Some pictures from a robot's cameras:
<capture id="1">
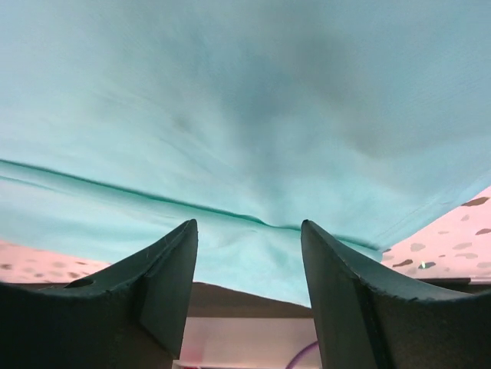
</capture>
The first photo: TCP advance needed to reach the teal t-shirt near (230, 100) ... 4.6 centimeters
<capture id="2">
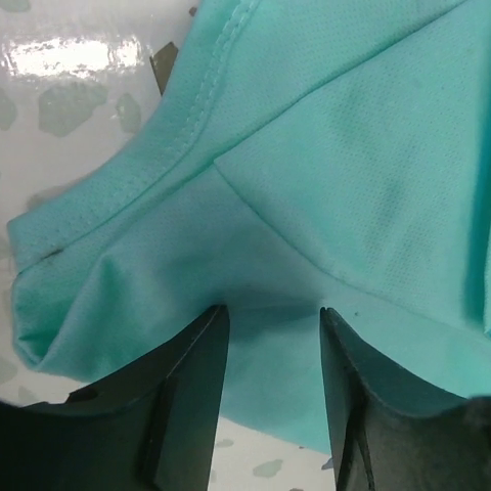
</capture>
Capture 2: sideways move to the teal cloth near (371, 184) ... 3.6 centimeters to the right
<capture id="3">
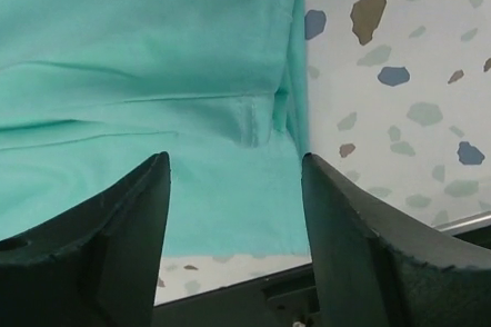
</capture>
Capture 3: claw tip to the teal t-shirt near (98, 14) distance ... 10.6 centimeters
